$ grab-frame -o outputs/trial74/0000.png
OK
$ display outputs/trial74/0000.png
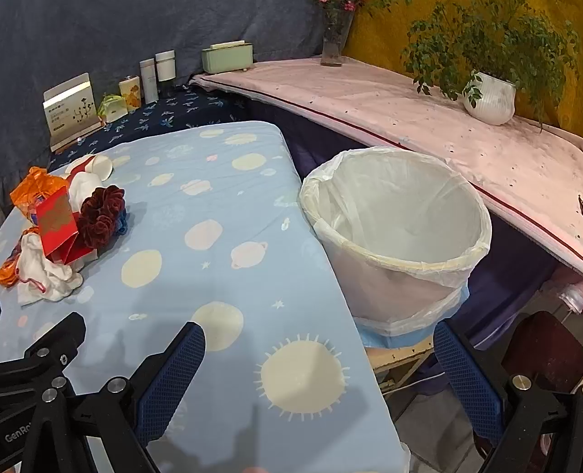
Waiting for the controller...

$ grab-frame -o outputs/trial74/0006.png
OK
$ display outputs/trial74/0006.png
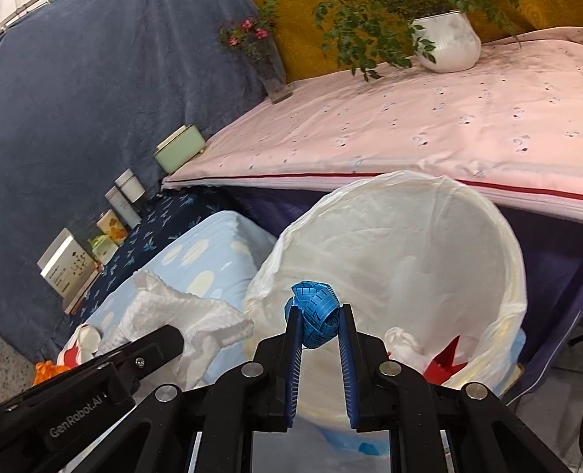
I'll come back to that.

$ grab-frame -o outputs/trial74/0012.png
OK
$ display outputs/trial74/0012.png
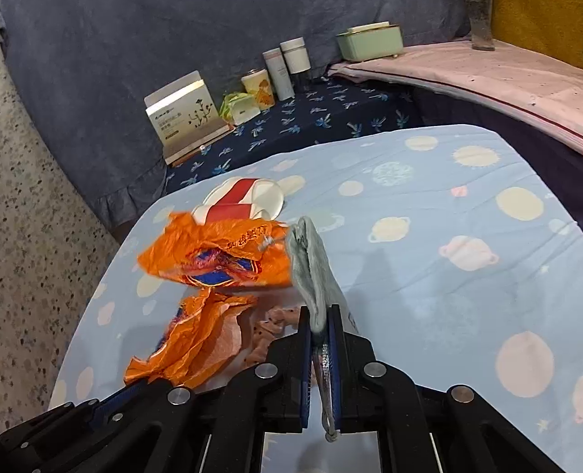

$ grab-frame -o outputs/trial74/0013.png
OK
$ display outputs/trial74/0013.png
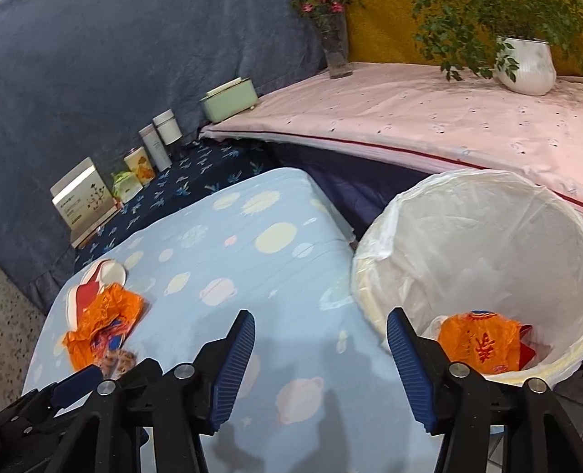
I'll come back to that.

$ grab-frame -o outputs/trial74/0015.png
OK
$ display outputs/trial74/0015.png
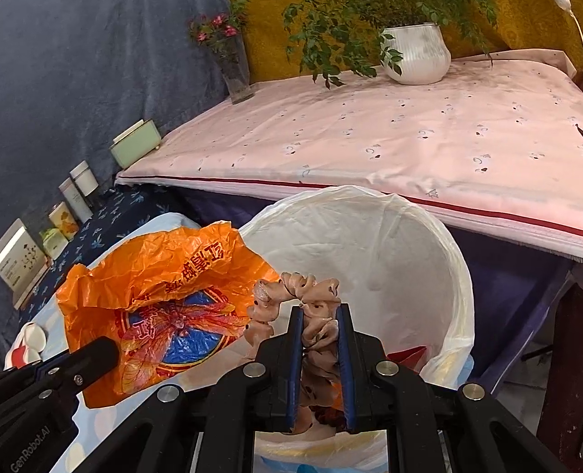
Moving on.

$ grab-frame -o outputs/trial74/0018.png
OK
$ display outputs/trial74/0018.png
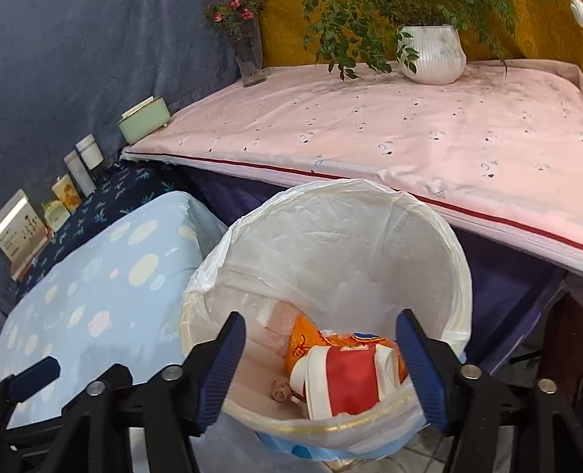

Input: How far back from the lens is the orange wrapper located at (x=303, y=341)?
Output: 0.345 metres
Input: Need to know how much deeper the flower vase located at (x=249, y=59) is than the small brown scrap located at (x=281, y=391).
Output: 0.677 metres
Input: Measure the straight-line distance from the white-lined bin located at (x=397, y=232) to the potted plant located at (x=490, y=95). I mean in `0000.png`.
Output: 0.484 metres
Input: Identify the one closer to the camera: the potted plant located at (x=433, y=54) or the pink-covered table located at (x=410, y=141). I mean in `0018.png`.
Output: The pink-covered table
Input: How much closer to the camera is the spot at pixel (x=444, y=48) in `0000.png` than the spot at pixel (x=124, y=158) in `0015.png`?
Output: 0.317 metres
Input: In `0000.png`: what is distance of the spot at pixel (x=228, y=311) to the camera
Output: 0.238 metres
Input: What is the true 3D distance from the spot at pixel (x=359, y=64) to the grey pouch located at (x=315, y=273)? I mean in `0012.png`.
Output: 0.851 metres
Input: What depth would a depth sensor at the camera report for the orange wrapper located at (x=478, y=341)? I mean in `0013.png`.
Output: 0.250 metres
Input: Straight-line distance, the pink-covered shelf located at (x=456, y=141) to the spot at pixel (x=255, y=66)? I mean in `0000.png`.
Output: 0.932 metres
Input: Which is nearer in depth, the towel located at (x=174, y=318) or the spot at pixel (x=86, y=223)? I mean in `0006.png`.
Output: The towel located at (x=174, y=318)
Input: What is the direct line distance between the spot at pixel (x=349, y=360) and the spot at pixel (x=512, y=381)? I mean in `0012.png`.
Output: 0.139 metres
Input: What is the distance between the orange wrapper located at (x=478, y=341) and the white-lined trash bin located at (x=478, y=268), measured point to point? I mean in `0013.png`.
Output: 0.126 metres
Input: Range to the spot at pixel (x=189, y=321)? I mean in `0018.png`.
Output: 0.230 metres
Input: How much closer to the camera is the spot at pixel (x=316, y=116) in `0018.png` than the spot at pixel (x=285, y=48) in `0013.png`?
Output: 0.562 metres
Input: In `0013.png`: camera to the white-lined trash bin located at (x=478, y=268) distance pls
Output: 0.335 metres
